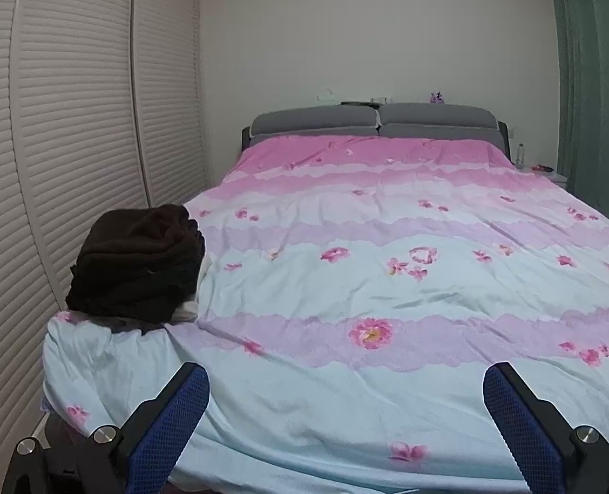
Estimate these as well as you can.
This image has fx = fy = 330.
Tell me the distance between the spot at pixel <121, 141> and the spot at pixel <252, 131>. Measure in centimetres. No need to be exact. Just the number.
99
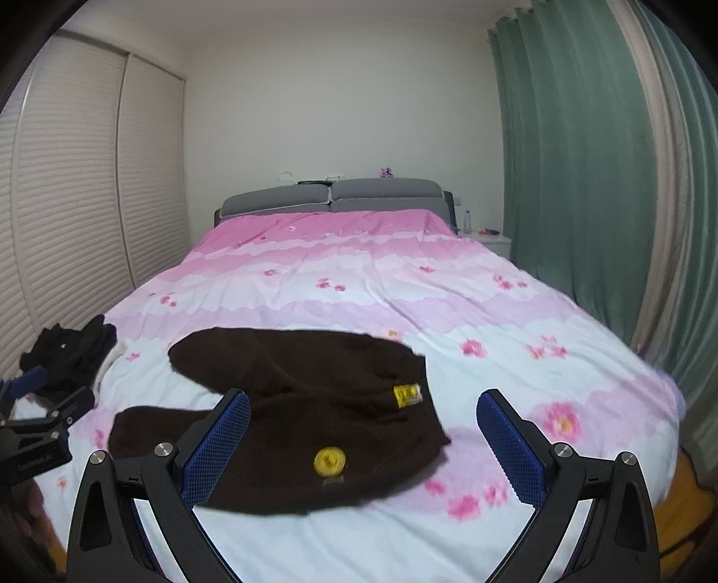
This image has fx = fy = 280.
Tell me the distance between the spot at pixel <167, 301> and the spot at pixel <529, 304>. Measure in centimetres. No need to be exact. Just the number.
114
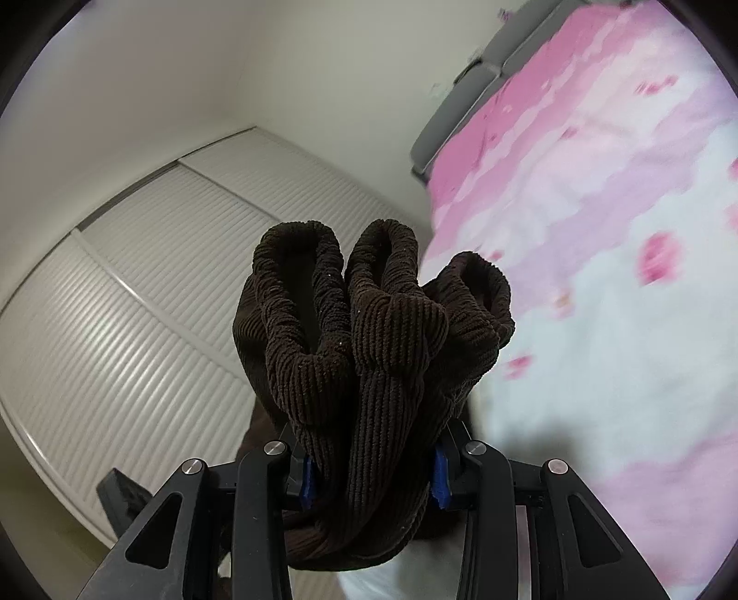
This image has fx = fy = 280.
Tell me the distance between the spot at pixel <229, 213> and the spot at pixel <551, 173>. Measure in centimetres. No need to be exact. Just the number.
161
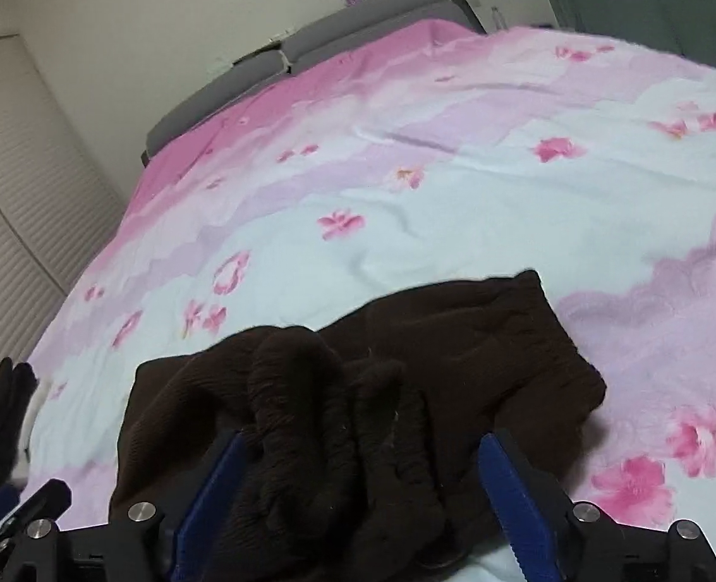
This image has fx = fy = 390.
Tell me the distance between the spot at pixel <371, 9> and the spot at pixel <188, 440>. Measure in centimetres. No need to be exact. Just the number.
209
